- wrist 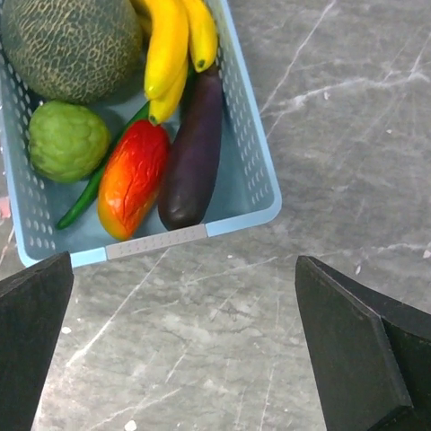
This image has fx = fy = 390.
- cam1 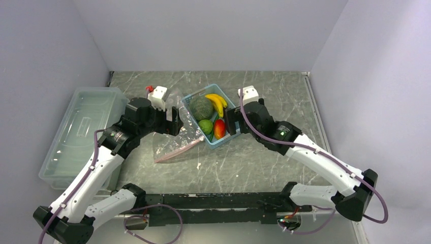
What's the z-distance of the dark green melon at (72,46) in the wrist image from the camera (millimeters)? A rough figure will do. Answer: 305 mm.
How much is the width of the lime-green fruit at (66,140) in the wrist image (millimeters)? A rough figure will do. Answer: 67 mm.
